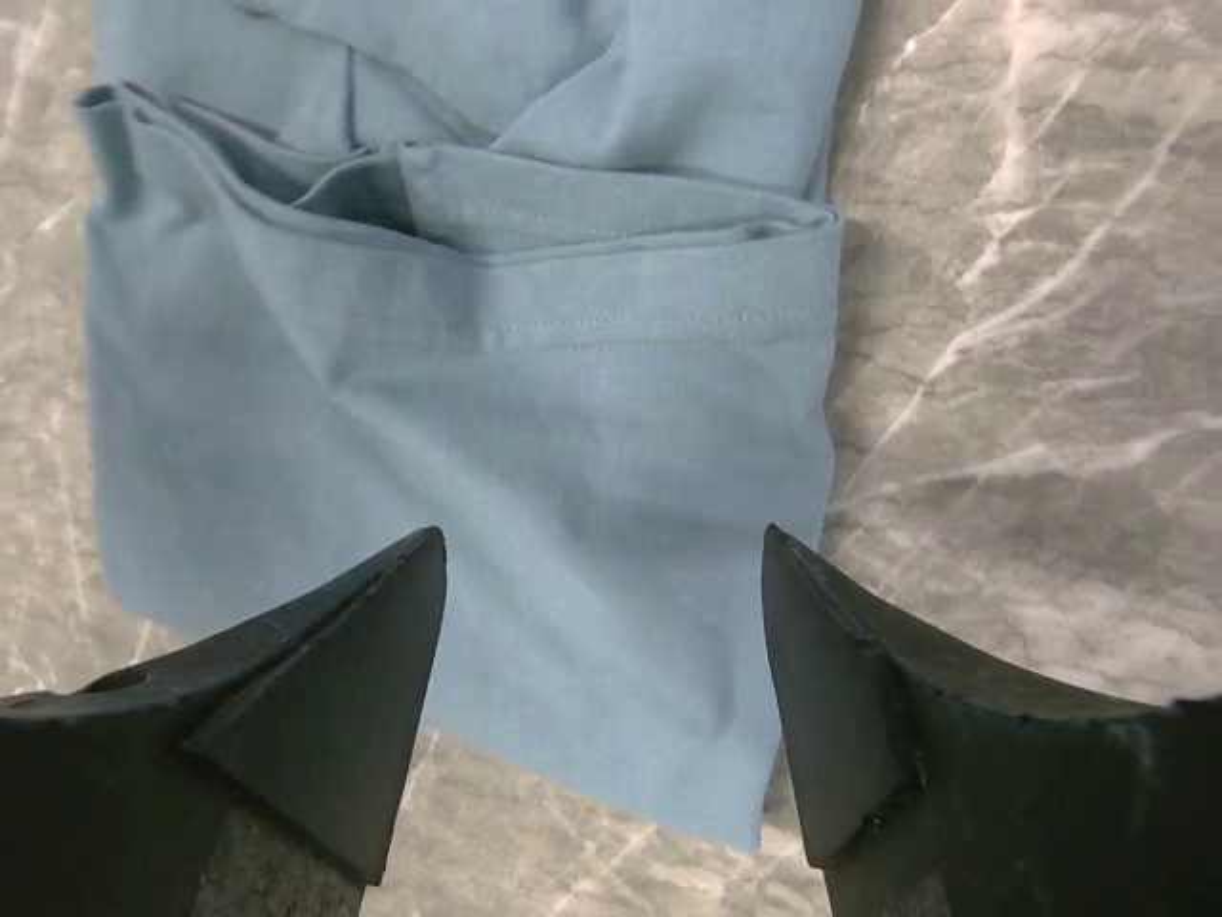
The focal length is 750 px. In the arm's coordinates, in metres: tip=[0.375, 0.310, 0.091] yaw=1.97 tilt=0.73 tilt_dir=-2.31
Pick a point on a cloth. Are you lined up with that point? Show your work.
Cloth: pixel (468, 268)
Spot straight below the gripper: (675, 485)
Gap right in the image ~ -0.056 m
Gap up in the image ~ 0.054 m
Image right, in the arm's axes = (cos(yaw), sin(yaw)) = (cos(1.97), sin(1.97)) = (-0.389, 0.921)
Image up, in the arm's axes = (-sin(yaw), cos(yaw)) = (-0.921, -0.389)
Move = gap right * image right + gap up * image up = -0.056 * (-0.389, 0.921) + 0.054 * (-0.921, -0.389) = (-0.028, -0.073) m
New position = tip + move = (0.375, 0.310) + (-0.028, -0.073) = (0.347, 0.237) m
Length of the move = sqrt((-0.028)**2 + (-0.073)**2) = 0.078 m
Lined up (within 0.02 m)? 0.078 >= 0.02, so no
